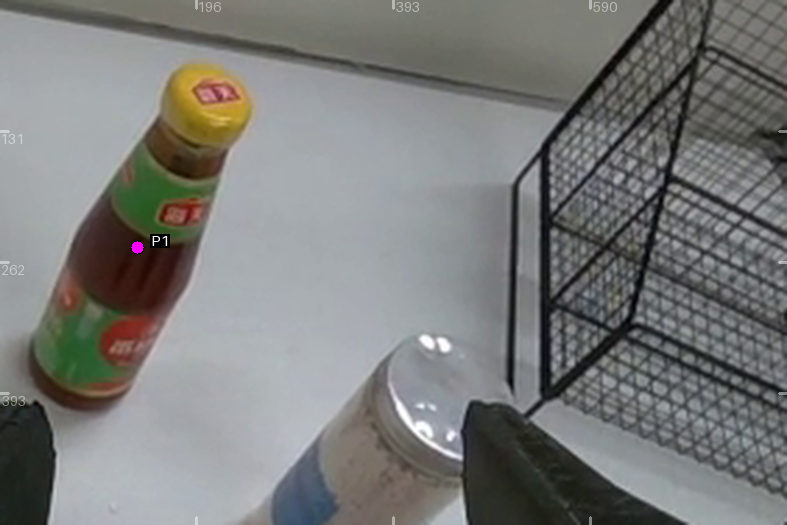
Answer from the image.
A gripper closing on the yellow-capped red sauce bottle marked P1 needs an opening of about 4.7 cm.
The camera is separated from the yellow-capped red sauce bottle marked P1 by 43.4 cm.
